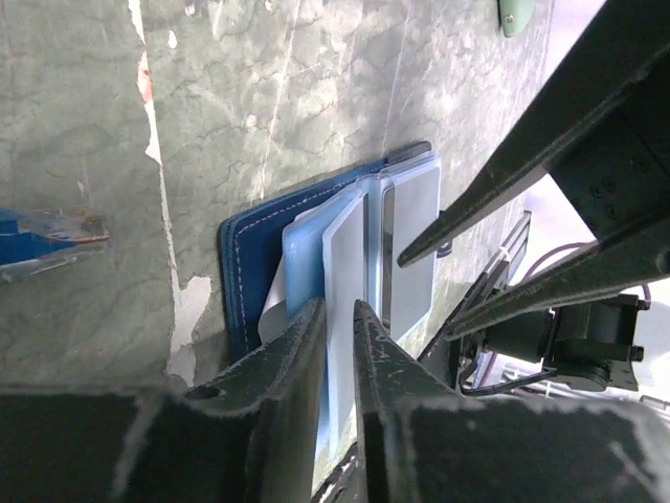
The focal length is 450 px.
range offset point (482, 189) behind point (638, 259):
0.023 meters
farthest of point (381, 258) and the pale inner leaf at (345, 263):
Point (381, 258)
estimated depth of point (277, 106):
0.140 meters
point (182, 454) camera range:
0.040 meters
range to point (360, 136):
0.187 meters
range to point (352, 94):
0.176 meters
